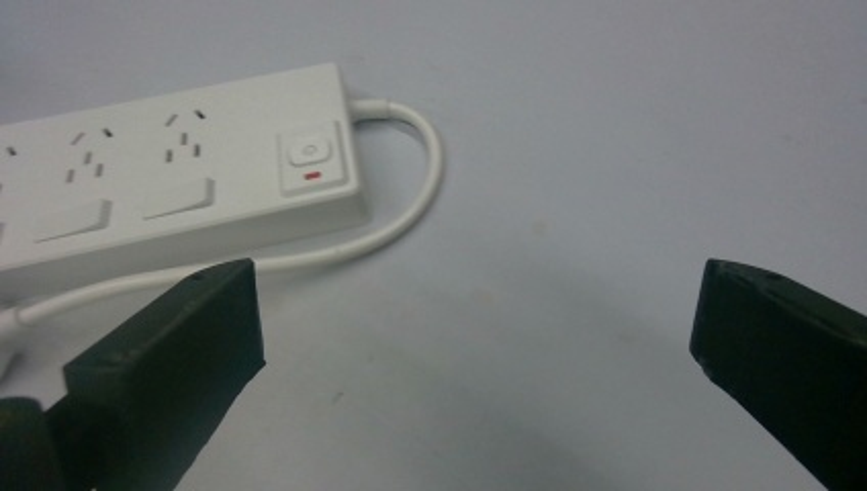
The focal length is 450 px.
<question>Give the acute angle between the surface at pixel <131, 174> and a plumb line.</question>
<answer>89 degrees</answer>
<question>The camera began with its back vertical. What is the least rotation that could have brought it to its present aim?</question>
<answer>61 degrees</answer>
